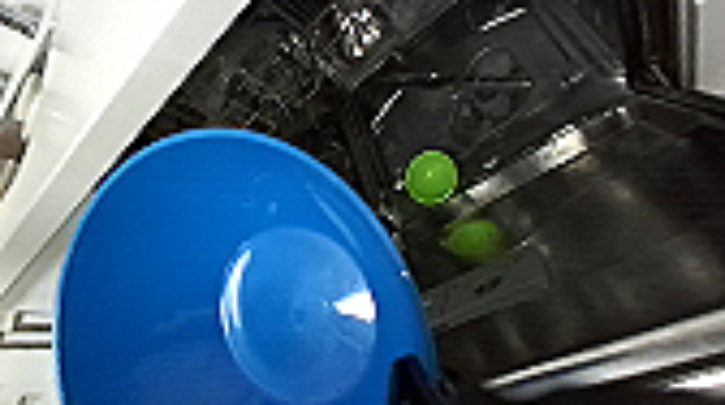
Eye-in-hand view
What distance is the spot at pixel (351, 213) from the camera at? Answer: 15.1 cm
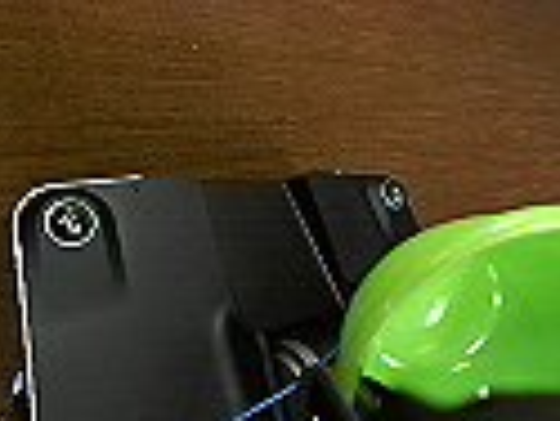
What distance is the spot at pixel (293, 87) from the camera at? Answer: 91.2 cm
